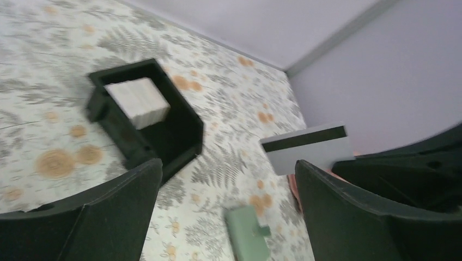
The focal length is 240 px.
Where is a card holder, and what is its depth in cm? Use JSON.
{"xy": [248, 231], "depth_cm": 43.9}
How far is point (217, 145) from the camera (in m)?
0.508
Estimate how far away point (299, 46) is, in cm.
84.6
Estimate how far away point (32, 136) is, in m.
0.298
